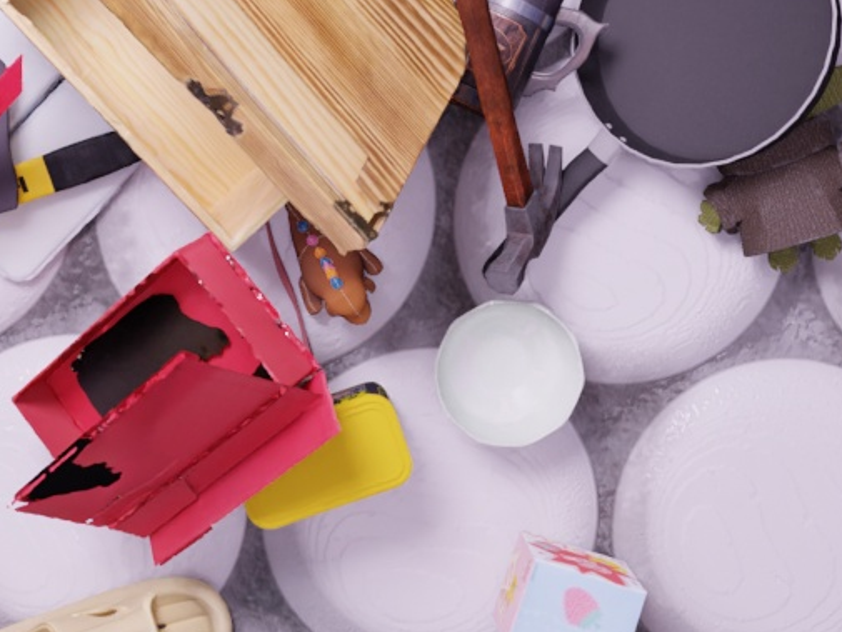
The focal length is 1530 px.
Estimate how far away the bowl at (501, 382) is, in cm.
121.0
